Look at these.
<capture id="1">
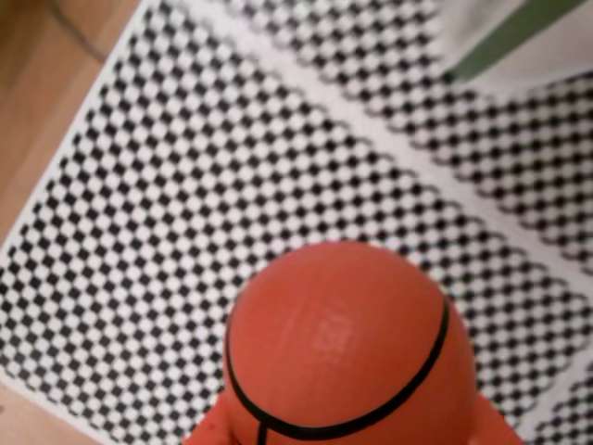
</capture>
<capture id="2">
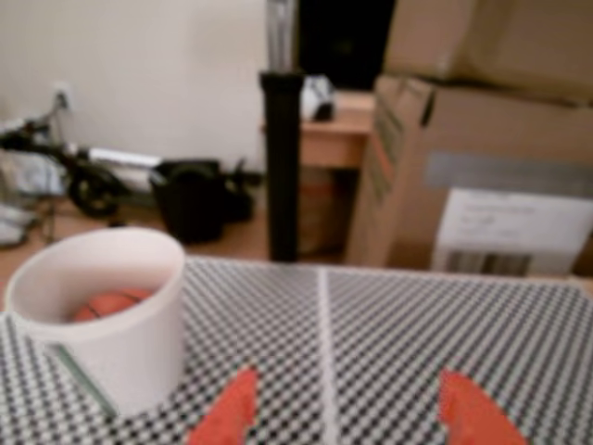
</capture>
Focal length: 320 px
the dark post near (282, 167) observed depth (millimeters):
306
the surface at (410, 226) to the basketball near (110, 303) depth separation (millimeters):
190
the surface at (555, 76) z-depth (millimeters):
316
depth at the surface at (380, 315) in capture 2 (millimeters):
287
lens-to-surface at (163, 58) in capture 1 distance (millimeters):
154
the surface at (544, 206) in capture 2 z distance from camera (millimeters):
386
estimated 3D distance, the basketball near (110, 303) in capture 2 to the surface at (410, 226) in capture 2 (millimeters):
327
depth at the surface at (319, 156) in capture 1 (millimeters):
157
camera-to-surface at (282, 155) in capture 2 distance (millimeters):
300
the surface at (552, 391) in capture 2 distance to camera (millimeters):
239
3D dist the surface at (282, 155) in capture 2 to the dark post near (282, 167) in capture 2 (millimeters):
12
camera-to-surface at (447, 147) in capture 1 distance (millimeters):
156
